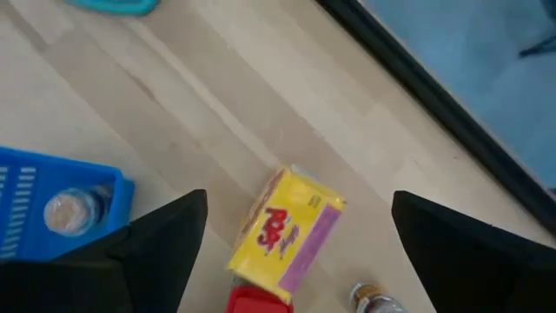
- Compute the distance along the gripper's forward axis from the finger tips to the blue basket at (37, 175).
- approx. 14.4 cm
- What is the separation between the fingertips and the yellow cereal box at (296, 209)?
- approx. 5.2 cm
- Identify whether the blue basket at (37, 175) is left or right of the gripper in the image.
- left
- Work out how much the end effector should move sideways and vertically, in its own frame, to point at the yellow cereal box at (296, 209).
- 0.1 cm to the right, 2.9 cm down
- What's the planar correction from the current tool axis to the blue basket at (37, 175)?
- 23.5 cm to the left, 5.4 cm down
